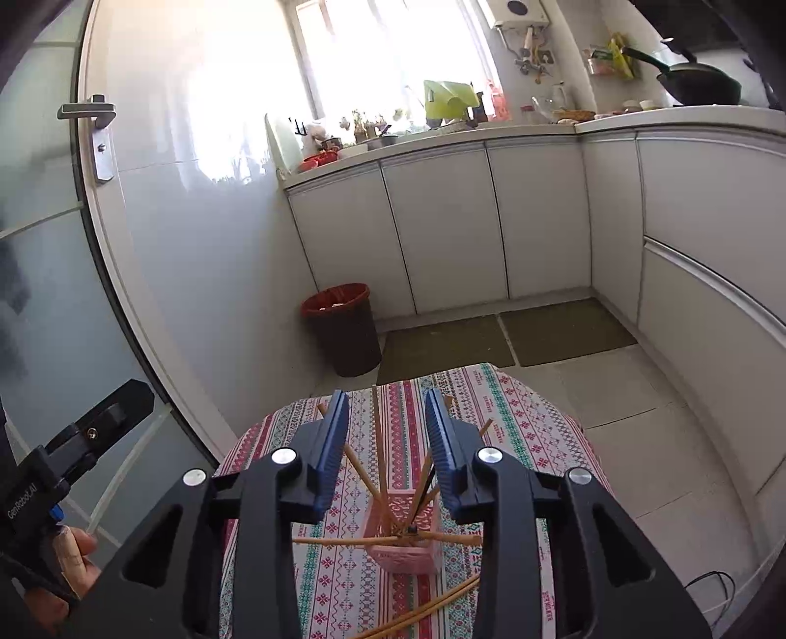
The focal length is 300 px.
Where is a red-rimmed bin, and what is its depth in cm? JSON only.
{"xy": [337, 313], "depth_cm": 102.8}
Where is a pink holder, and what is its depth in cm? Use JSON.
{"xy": [421, 558], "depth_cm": 23.3}
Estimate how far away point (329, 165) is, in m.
1.04
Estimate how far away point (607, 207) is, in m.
0.82
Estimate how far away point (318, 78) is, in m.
1.38
